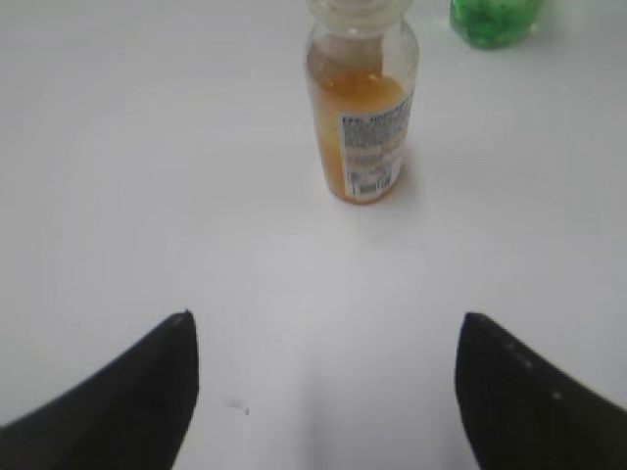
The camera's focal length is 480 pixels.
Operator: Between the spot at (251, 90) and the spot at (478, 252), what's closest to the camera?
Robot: Closer: the spot at (478, 252)
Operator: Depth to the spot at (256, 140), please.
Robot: Looks like 35.4 cm.
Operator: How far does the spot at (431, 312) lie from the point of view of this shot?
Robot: Around 29.9 cm.
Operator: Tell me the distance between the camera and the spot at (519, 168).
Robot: It's roughly 32.5 cm from the lens.
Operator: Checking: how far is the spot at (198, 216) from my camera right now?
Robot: About 33.6 cm.
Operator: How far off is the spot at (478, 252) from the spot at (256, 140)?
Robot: Looks like 17.4 cm.
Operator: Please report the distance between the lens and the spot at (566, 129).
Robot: Its depth is about 33.2 cm.
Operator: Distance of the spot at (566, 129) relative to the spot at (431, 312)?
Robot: It comes to 15.9 cm.
